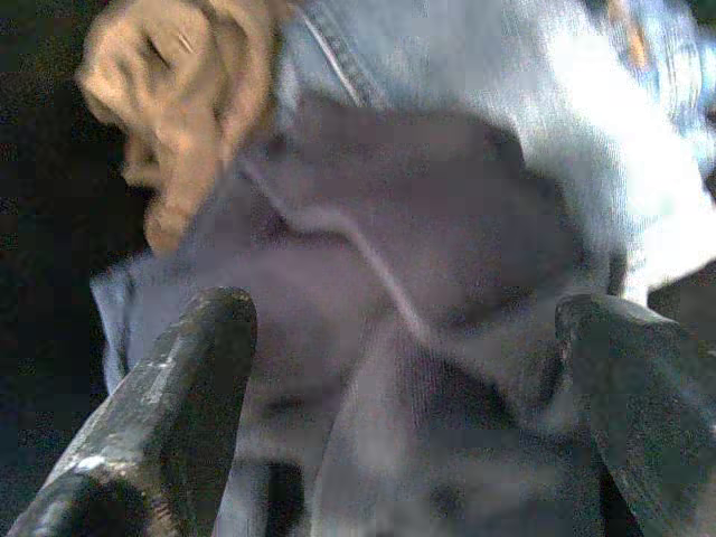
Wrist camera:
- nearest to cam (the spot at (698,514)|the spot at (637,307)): the spot at (698,514)
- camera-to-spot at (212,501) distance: 7.3 centimetres
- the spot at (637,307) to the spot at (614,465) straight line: 3.1 centimetres
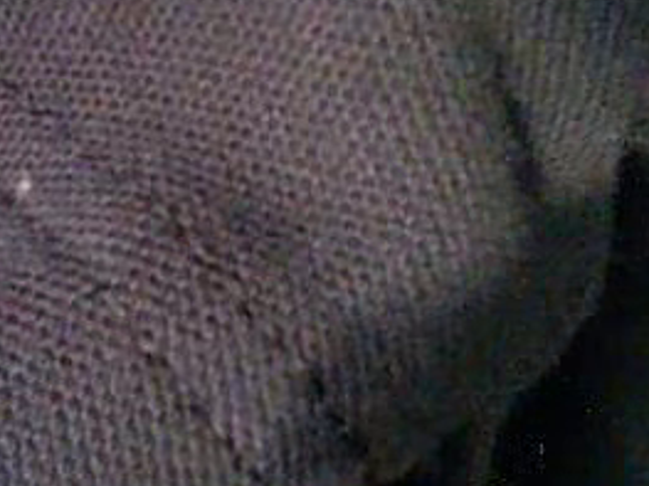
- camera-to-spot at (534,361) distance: 6.7 centimetres
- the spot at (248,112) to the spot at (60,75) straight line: 1.2 centimetres
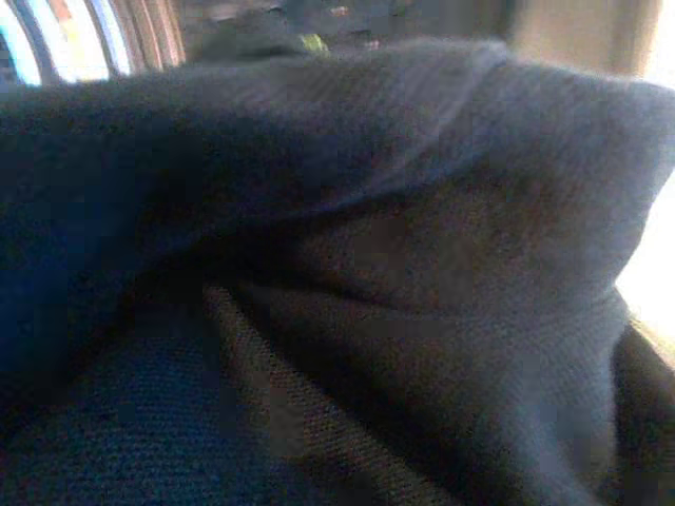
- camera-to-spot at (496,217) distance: 5.8 centimetres
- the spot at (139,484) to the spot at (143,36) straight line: 56.3 centimetres
